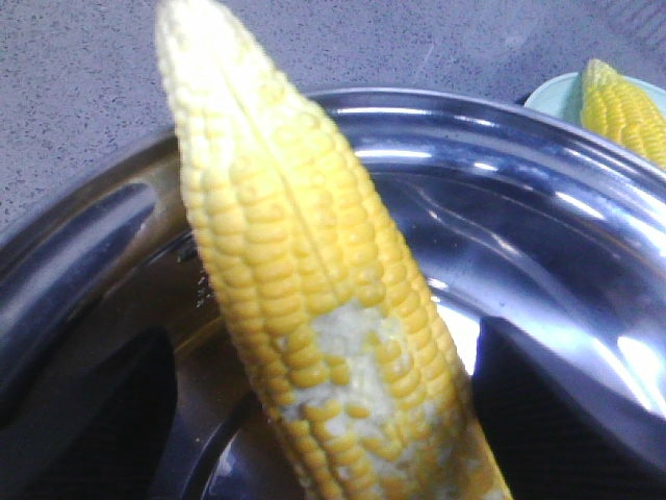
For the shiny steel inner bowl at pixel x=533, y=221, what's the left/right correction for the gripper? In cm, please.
Probably 6.8 cm right.
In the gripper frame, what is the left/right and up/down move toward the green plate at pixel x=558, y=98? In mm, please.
Shift 154 mm right and 28 mm up.
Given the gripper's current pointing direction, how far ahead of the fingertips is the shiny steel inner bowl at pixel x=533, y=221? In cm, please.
Estimated 5.1 cm.
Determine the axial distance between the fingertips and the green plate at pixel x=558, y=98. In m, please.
The green plate at pixel x=558, y=98: 0.232 m.
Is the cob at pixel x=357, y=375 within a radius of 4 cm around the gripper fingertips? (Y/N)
Y.
